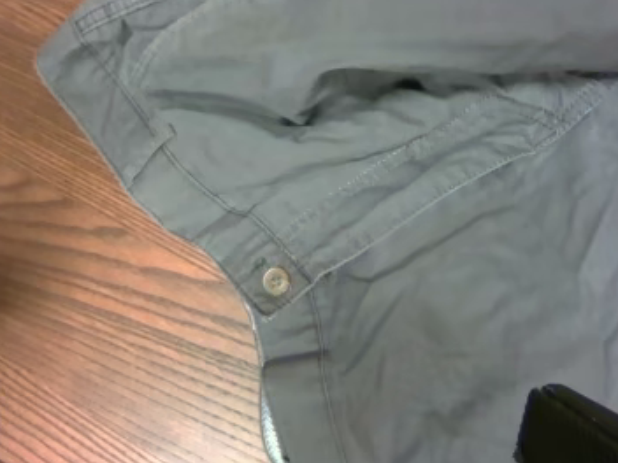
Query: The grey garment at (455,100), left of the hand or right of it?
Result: right
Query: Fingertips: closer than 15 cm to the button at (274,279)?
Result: No
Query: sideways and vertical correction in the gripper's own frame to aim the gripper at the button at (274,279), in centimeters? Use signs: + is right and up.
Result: 0.9, -10.0
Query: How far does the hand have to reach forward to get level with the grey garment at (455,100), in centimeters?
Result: 23.5
